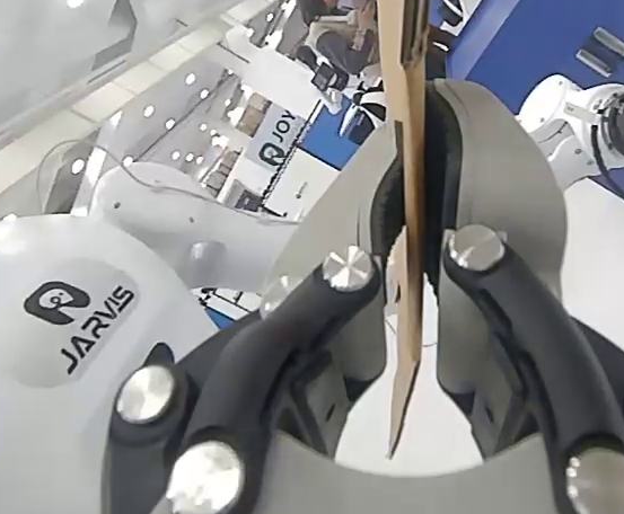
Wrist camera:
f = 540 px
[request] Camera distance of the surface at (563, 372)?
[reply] roughly 70 mm
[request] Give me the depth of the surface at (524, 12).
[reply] roughly 1184 mm
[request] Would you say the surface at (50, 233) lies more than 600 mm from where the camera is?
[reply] no
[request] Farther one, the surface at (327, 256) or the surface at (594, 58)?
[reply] the surface at (594, 58)
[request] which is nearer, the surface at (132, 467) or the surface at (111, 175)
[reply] the surface at (132, 467)
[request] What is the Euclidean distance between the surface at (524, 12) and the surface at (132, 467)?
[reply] roughly 1376 mm
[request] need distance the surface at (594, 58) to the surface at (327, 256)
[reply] roughly 1367 mm
